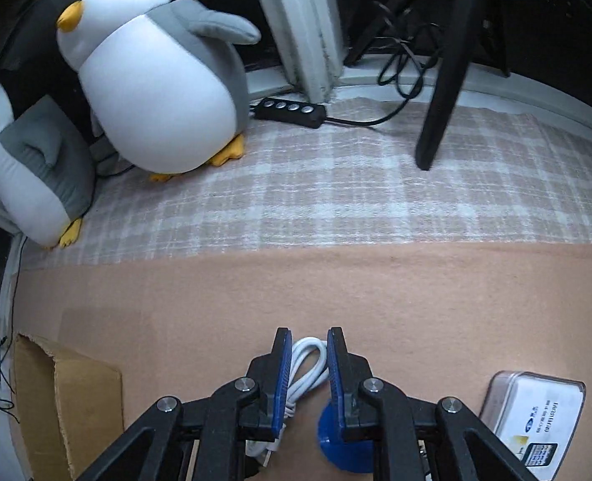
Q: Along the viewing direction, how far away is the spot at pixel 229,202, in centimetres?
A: approximately 19.3cm
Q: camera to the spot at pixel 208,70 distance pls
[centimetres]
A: approximately 14.3cm
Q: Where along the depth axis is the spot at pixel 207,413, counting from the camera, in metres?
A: approximately 0.057m
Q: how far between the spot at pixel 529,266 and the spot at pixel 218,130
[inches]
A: approximately 9.6in
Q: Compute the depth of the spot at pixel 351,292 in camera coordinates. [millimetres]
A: approximately 140mm
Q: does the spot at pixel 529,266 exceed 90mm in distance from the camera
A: yes
